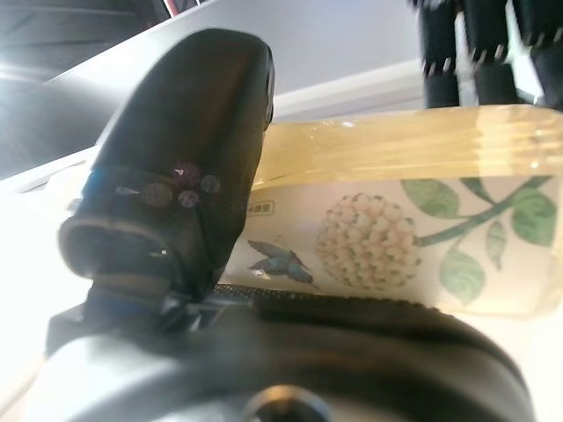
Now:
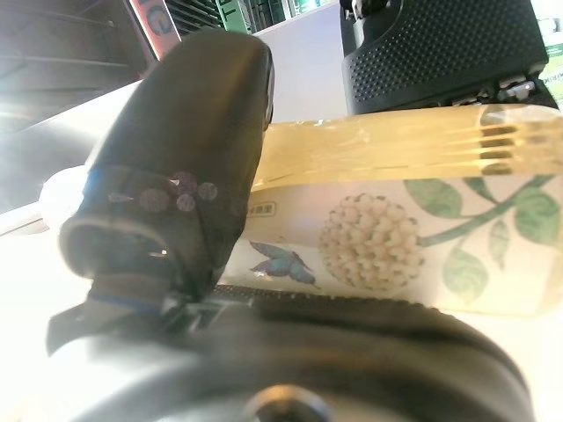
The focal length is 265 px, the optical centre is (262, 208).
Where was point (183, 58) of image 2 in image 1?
on the gripper
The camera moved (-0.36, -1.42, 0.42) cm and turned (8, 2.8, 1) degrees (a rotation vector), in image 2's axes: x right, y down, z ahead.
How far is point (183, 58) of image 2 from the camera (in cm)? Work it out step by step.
Match in image 1: it moves with the camera, so can't triangulate
Estimated depth ≈ 5.8 cm
